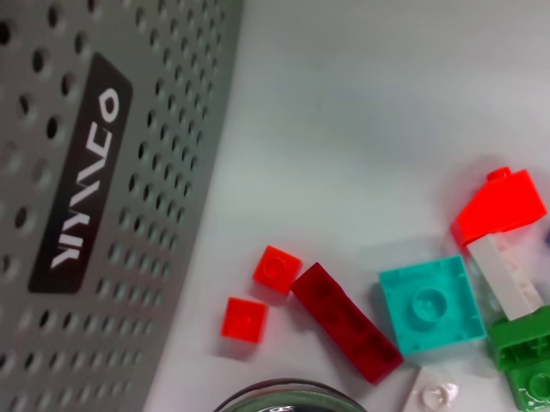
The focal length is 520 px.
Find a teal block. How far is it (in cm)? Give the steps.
Location: (429, 304)
Opposite edges: (389, 315), (474, 295)
Size in the image = √((474 - 389)² + (315 - 295)²) = 87 px
Physical size ≈ 3.1 cm
Depth = focal length · physical size / size in the image = 520 · 3.1 / 87 = 18.5 cm
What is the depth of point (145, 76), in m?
0.15
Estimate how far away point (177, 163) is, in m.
0.18
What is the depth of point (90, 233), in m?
0.13
